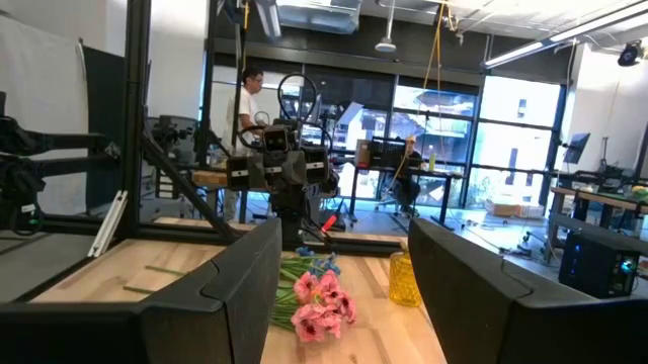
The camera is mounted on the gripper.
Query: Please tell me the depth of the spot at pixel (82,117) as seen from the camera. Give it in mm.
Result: 3153 millimetres.
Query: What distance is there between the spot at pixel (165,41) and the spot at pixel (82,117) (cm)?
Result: 112.4 centimetres.
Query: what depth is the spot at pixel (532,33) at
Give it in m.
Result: 4.667 metres.
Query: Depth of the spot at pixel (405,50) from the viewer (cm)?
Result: 494.9 centimetres.
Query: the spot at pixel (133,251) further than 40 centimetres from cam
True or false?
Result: True.
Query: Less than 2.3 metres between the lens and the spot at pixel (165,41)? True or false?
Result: False.
